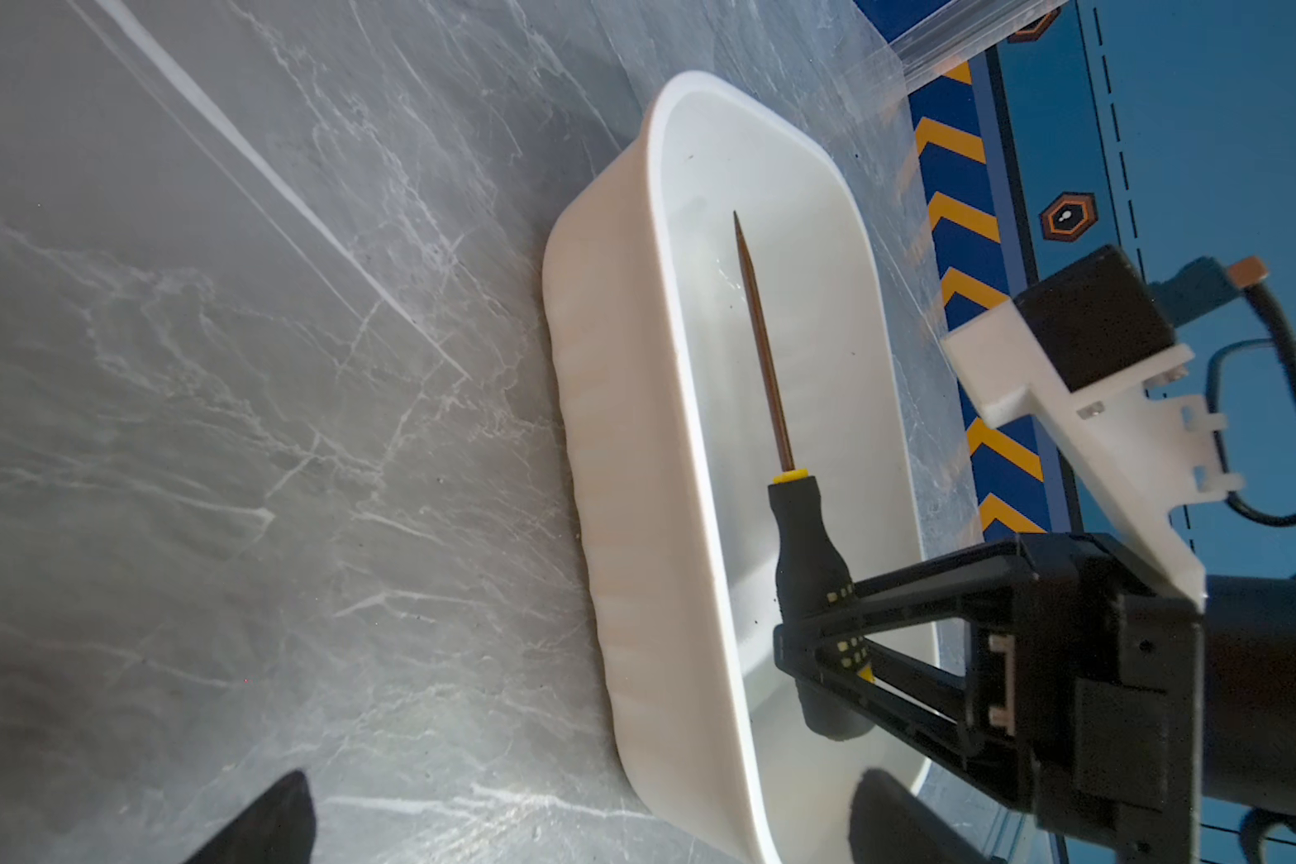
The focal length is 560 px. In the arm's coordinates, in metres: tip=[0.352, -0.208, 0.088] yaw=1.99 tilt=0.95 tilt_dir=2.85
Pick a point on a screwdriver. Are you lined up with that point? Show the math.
Screwdriver: pixel (802, 532)
Going straight down, the gripper lands at: (398, 738)
Error right in the picture ~ 0.135 m
Error up in the picture ~ 0.057 m
Picture right, in the arm's axes = (cos(yaw), sin(yaw)) = (cos(1.99), sin(1.99)) = (-0.407, 0.913)
Picture up, in the arm's axes = (-sin(yaw), cos(yaw)) = (-0.913, -0.407)
Move = error right * picture right + error up * picture up = 0.135 * (-0.407, 0.913) + 0.057 * (-0.913, -0.407) = (-0.107, 0.100) m
New position = tip + move = (0.352, -0.208) + (-0.107, 0.100) = (0.245, -0.108) m
Distance to move = sqrt((-0.107)**2 + 0.100**2) = 0.146 m
Lined up (within 0.02 m)? 0.146 >= 0.02, so no
